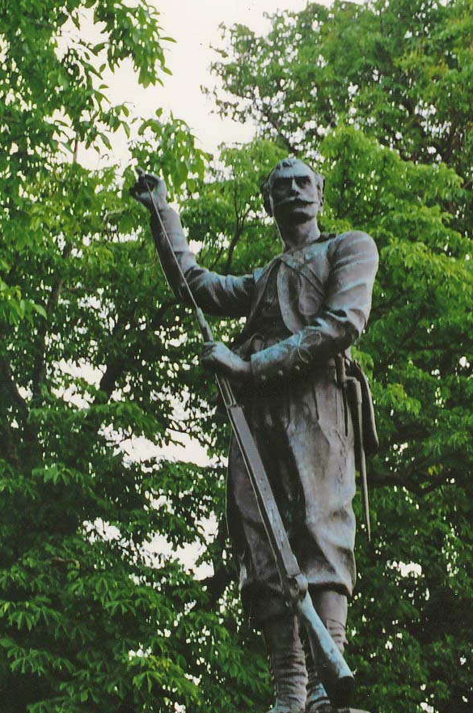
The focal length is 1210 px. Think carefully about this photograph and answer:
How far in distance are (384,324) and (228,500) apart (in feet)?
28.8

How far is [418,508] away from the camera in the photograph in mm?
13421

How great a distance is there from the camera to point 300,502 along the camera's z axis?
455 cm

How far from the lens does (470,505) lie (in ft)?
45.6

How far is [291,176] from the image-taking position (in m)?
5.05

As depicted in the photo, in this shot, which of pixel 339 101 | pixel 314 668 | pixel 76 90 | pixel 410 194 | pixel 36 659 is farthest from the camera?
pixel 339 101

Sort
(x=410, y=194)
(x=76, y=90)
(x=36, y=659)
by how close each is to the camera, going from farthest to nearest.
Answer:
1. (x=410, y=194)
2. (x=36, y=659)
3. (x=76, y=90)

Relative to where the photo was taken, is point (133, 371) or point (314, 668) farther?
point (133, 371)

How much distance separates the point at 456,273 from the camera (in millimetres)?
12918

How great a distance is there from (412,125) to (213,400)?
5.28 meters

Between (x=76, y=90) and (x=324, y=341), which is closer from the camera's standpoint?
(x=324, y=341)

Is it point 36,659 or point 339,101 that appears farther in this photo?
point 339,101

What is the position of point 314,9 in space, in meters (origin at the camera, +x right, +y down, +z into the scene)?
(1.19, -5.33, 18.70)

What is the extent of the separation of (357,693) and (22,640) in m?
3.66

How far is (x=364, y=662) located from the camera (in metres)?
13.0

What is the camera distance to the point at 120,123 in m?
8.93

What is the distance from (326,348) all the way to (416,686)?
9713 mm

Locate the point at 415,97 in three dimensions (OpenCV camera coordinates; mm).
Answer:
(2391, -3462, 16239)

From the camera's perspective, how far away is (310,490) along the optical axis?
455 centimetres

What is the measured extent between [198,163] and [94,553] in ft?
14.6

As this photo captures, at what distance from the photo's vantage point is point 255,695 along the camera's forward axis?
12.3 m

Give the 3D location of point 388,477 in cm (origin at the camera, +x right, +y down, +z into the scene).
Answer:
(170, 136, 1351)

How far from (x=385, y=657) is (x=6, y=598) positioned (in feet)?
13.8
